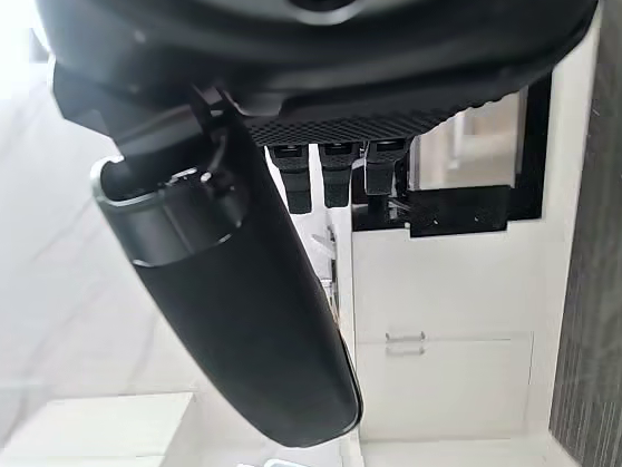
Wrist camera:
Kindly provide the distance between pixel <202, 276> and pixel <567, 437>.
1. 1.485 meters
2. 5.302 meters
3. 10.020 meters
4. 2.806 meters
1
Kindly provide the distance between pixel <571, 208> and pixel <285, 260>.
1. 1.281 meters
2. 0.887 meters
1
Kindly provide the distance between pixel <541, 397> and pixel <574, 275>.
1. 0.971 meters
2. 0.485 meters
2
